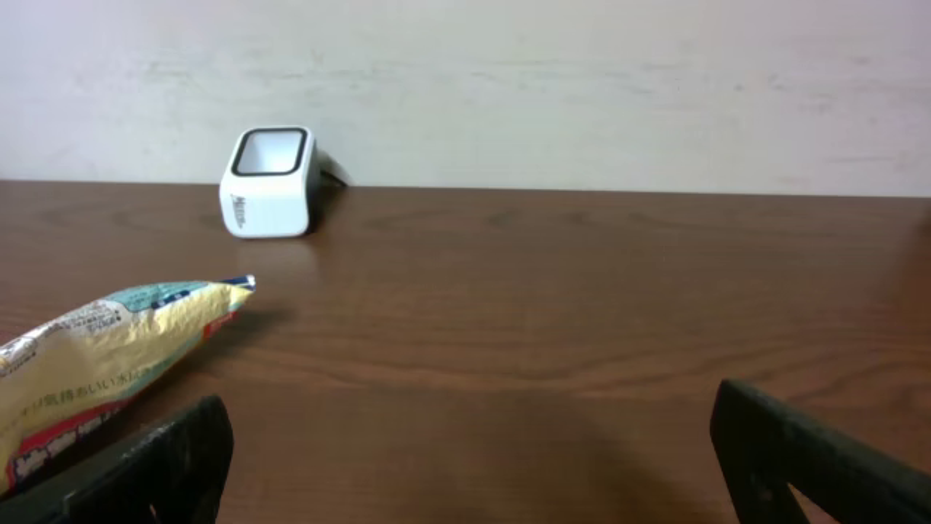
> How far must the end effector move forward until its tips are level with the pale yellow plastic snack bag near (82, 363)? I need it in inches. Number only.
5.1
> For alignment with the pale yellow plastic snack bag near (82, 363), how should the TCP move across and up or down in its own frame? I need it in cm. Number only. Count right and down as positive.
[-20.3, 8.2]
